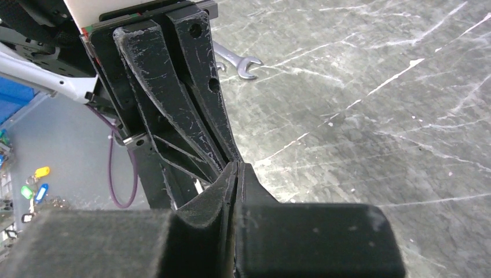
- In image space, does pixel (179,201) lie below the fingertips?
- yes
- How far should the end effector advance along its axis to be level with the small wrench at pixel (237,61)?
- approximately 0.367 meters
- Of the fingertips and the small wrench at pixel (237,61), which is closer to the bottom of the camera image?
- the fingertips
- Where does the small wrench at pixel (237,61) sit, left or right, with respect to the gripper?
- left
